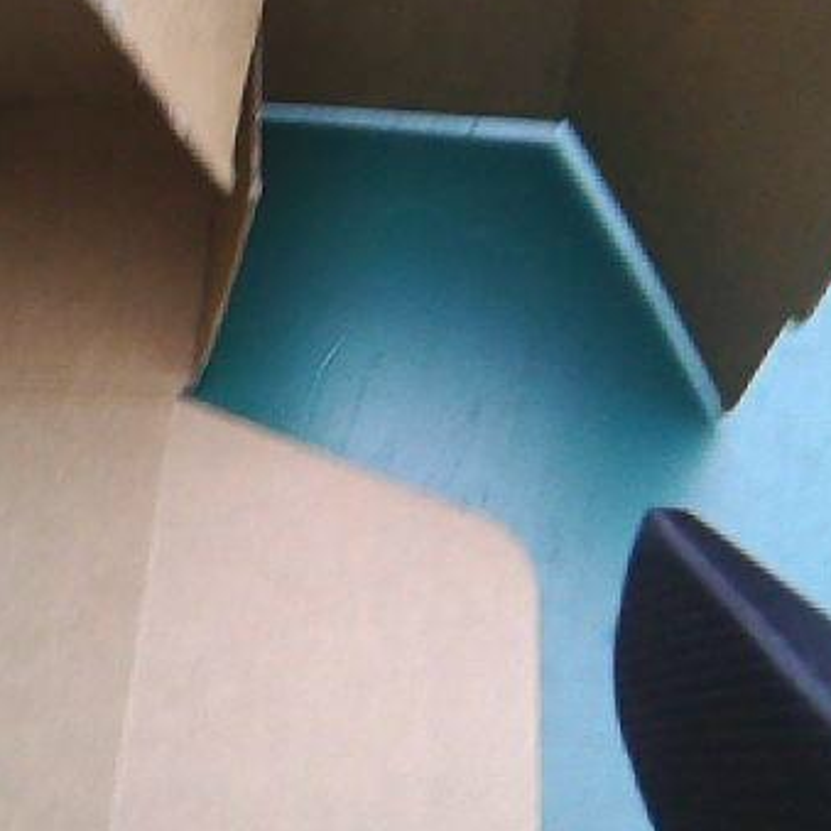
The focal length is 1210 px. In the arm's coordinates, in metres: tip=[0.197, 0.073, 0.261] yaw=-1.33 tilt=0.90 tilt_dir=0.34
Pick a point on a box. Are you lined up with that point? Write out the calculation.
Box: pixel (180, 609)
Where the gripper would land if lowered straight down: (358, 814)
Offset right in the image ~ -0.042 m
Offset up in the image ~ 0.044 m
Image right, in the arm's axes = (cos(yaw), sin(yaw)) = (cos(-1.33), sin(-1.33)) = (0.238, -0.971)
Image up, in the arm's axes = (-sin(yaw), cos(yaw)) = (0.971, 0.238)
Move = offset right * image right + offset up * image up = -0.042 * (0.238, -0.971) + 0.044 * (0.971, 0.238) = (0.033, 0.051) m
New position = tip + move = (0.197, 0.073) + (0.033, 0.051) = (0.230, 0.124) m
Distance to move = sqrt(0.033**2 + 0.051**2) = 0.061 m
Lined up (within 0.02 m)? 0.061 >= 0.02, so no
